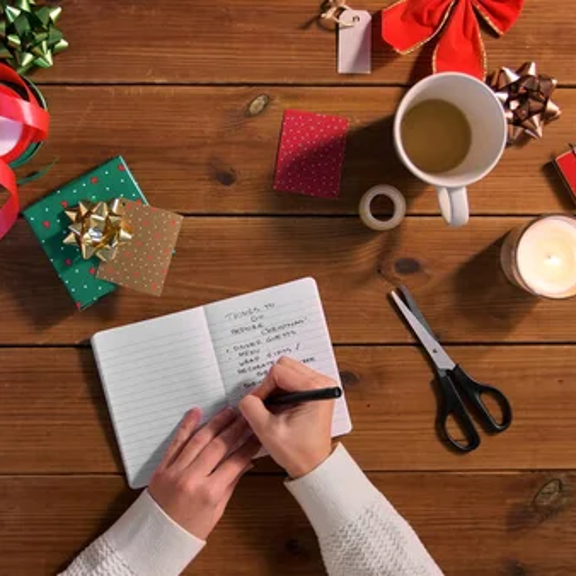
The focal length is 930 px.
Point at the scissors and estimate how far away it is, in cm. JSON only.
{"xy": [454, 384], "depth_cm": 77.8}
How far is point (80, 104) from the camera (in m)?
0.773
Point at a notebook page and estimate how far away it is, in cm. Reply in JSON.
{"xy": [155, 384], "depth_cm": 77.0}
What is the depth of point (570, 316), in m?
0.787
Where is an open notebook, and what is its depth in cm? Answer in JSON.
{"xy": [205, 363], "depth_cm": 77.4}
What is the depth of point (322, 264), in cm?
78.0
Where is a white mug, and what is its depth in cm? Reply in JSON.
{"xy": [479, 142], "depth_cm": 73.5}
